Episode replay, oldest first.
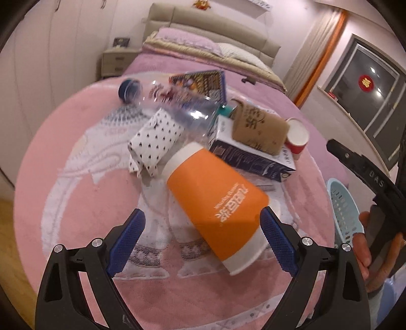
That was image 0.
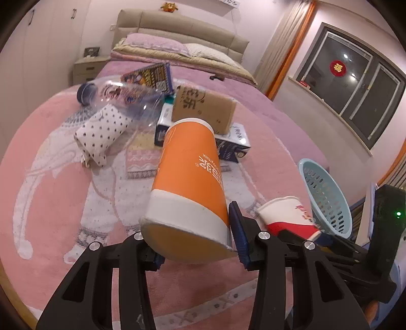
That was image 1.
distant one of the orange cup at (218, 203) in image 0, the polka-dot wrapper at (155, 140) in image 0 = polka-dot wrapper
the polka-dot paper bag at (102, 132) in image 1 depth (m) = 0.140
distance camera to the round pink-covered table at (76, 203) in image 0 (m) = 0.118
